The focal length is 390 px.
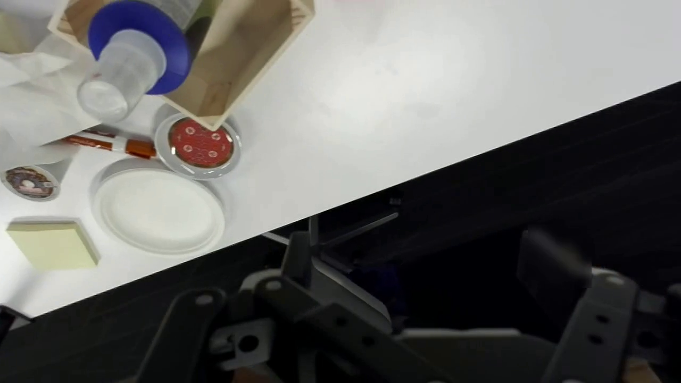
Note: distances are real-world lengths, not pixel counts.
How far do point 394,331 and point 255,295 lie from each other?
3.818 feet

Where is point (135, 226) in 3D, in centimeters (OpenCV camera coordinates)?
(-25.8, 3.9, 48.4)

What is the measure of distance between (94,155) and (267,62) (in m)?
0.244

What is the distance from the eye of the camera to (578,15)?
0.356 m

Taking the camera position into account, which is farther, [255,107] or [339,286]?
[339,286]

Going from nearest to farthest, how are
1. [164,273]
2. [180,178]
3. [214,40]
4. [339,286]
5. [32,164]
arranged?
[214,40]
[32,164]
[180,178]
[339,286]
[164,273]

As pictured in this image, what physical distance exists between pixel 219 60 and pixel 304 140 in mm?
116

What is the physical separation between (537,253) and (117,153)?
41.6cm

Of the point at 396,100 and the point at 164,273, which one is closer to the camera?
the point at 396,100

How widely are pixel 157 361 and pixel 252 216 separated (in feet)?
1.353

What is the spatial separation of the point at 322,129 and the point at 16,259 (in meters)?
0.446

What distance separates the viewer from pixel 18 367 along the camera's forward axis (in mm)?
2095

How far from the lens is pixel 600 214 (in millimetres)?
1635

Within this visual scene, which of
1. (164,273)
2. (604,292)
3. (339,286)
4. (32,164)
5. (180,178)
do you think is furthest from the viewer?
(164,273)

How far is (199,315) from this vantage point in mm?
100

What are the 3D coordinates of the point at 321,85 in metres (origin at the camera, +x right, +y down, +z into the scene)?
(-0.022, -0.106, 0.379)

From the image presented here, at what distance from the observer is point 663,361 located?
114 mm

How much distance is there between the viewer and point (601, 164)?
1.461 m

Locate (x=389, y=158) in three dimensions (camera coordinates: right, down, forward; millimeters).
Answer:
(52, -42, 448)

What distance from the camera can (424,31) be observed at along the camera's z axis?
1.155ft

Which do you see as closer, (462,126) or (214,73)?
(214,73)

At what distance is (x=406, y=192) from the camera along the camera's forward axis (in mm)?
1463

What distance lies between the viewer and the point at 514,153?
4.545 ft
